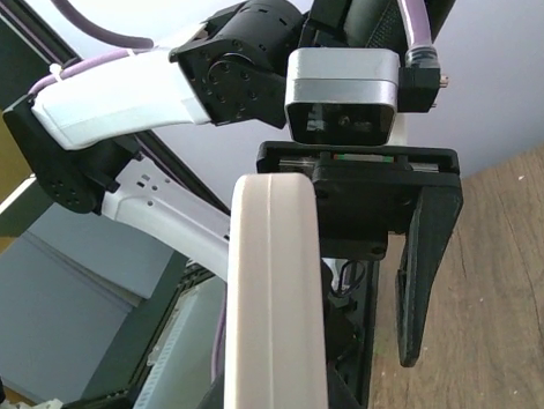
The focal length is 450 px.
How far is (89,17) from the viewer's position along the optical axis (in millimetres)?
702

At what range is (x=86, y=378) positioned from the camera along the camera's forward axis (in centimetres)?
324.5

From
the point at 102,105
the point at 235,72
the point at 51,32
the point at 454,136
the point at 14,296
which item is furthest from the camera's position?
the point at 14,296

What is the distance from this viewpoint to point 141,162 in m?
0.478

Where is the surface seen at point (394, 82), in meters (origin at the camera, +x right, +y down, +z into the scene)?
(0.045, -0.045, 0.168)

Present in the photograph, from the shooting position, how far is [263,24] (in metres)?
0.288

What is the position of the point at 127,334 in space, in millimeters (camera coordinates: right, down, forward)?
(-1091, 984, 3363)

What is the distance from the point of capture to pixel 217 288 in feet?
3.069

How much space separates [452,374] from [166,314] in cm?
72.6

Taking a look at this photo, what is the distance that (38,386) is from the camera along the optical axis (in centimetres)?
304.9

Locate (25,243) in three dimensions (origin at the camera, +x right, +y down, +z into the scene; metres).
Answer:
(-1.808, 0.287, 3.311)

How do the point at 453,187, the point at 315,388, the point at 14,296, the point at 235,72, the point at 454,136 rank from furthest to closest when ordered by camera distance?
1. the point at 14,296
2. the point at 454,136
3. the point at 235,72
4. the point at 453,187
5. the point at 315,388

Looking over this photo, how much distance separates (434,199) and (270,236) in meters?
0.158

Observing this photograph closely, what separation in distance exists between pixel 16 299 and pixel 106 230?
797mm

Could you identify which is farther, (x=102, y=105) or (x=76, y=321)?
(x=76, y=321)

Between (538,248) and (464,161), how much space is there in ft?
0.844

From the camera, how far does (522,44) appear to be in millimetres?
585

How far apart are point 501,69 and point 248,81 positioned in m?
0.474

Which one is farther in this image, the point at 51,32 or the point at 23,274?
the point at 23,274

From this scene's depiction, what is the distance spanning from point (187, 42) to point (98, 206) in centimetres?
22.5

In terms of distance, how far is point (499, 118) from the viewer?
648mm

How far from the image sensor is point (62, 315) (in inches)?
129.65

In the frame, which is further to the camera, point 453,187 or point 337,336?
point 337,336
